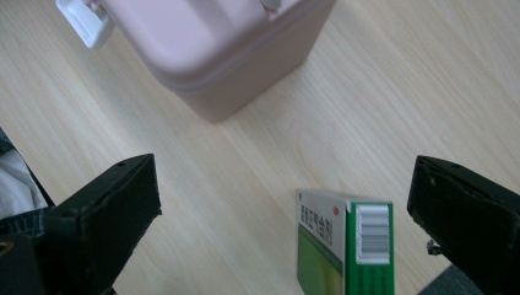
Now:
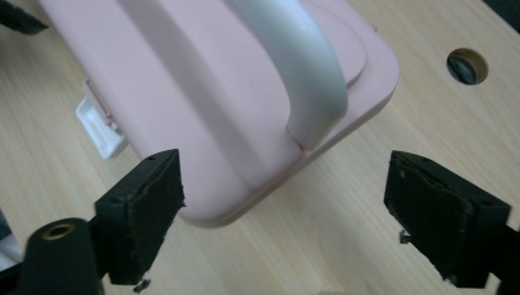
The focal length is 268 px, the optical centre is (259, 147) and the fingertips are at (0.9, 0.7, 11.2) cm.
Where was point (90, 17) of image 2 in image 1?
out of view
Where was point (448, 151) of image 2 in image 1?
[424, 66]
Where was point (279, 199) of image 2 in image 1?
[260, 108]
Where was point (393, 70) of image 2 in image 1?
out of view
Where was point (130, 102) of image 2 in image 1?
out of view
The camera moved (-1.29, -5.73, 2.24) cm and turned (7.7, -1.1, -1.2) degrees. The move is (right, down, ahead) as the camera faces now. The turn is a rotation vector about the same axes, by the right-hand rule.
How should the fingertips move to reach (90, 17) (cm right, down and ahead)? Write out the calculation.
Same point in image 1: out of view, so can't triangulate
Depth ~ 15.1 cm
Right of the camera ~ -9.7 cm
Down from the camera ~ -7.4 cm
From the fingertips = (right, down, depth) - fingertips = (-9.7, -7.4, 15.1) - (0.9, 0.7, 11.2) = (-10.6, -8.1, 3.9) cm
Between the fingers? no
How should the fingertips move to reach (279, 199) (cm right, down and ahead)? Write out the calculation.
Same point in image 1: (260, 108)
Lens distortion: small
Without the rotation = (260, 108) rotated by (-7.7, 1.1, 1.2) degrees = (266, 144)
Disparity in y = 144 - 199 = -55 px
Pixels from centre = 144 - 147 = -3 px
Depth = (focal length * move down - pixels from centre * move ahead) / disparity = (268 * (-5.73) - (-3) * 2.24) / (-55) = (-1535.64 - (-6.72)) / (-55) = -1528.92 / (-55) = 27.8 cm
Right of the camera = (x - centre x) * depth / focal length = (279 - 259) * 27.8 / 268 = 2.1 cm
Down from the camera = (y - centre y) * depth / focal length = (199 - 147) * 27.8 / 268 = 5.4 cm
From the fingertips = (right, down, depth) - fingertips = (2.1, 5.4, 27.8) - (0.9, 0.7, 11.2) = (1.2, 4.7, 16.6) cm
Between the fingers? no
